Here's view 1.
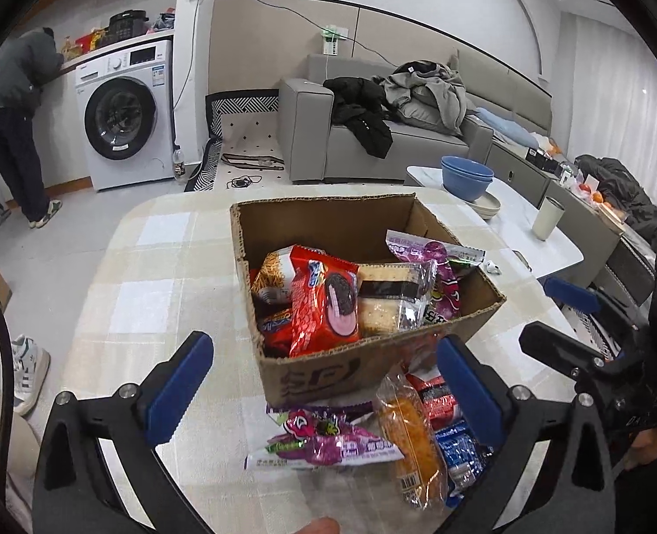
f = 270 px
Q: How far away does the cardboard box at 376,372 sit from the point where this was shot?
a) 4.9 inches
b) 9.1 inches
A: b
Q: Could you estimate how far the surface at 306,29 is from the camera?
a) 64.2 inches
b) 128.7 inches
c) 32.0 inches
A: a
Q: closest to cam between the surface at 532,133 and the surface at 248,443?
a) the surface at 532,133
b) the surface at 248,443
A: b
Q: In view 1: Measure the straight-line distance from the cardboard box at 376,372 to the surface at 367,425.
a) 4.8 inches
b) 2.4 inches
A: b
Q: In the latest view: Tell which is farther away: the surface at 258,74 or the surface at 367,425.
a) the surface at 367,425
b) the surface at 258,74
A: b
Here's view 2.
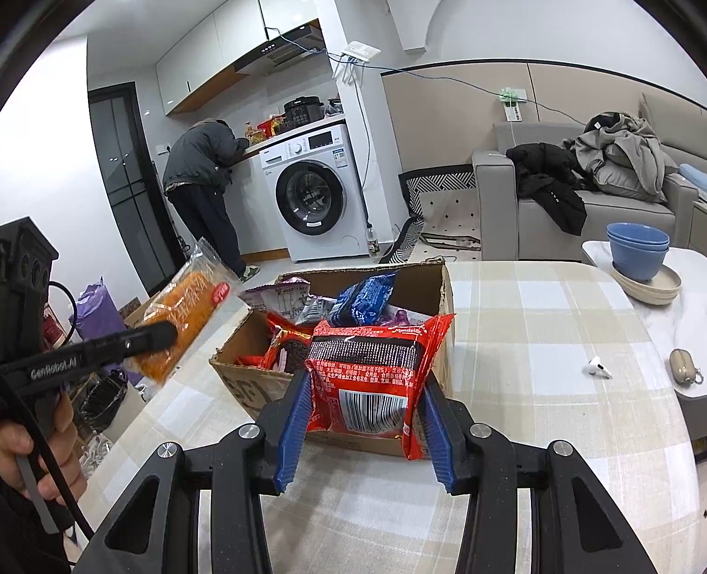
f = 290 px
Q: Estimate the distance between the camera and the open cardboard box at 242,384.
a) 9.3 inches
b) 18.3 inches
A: a
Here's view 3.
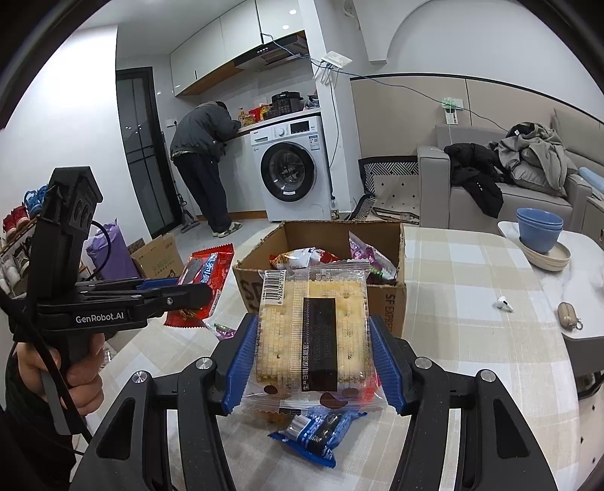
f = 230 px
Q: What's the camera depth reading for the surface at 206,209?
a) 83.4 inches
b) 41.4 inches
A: a
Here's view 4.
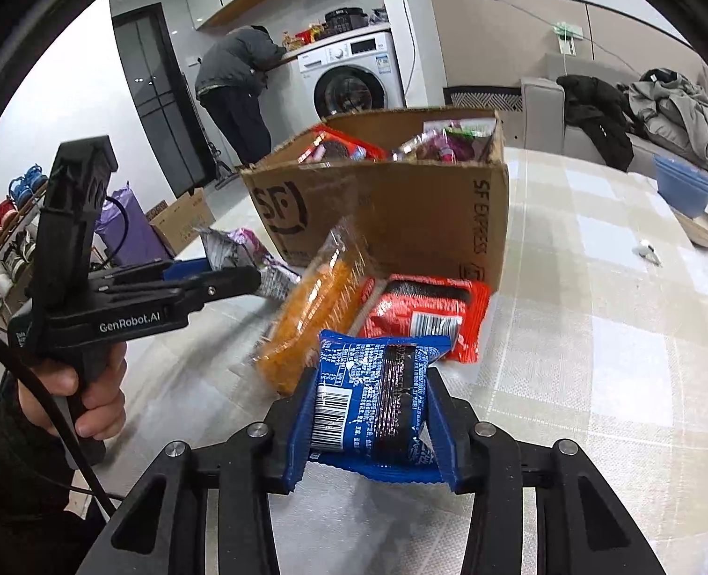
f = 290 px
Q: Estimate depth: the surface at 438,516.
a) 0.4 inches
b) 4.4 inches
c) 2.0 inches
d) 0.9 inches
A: b
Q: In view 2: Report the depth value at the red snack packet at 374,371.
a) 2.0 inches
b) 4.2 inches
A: b
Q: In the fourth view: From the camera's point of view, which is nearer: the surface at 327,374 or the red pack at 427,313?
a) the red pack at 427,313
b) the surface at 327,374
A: b
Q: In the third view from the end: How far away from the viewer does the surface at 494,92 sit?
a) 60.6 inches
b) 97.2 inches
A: a
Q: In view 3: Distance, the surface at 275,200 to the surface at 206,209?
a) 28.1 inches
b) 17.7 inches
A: a
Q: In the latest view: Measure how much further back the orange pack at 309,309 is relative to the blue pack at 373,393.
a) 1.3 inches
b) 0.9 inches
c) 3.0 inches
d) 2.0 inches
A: c
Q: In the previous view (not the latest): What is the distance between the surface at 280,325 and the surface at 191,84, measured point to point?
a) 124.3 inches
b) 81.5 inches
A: a
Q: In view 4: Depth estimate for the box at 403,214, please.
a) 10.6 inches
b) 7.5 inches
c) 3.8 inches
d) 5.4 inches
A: b
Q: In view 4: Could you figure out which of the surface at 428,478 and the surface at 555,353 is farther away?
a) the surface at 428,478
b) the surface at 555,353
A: b
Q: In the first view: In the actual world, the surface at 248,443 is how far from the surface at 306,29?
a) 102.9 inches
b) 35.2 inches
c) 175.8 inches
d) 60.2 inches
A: a
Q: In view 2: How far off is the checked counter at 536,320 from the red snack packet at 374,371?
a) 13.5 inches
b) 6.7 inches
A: a
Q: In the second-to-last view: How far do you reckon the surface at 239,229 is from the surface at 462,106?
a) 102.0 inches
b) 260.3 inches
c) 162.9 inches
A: a
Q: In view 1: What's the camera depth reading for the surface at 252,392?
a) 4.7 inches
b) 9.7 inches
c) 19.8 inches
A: b
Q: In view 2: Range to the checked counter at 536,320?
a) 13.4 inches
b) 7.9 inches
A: a
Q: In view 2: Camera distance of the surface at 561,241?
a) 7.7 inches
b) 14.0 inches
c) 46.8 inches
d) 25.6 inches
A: c
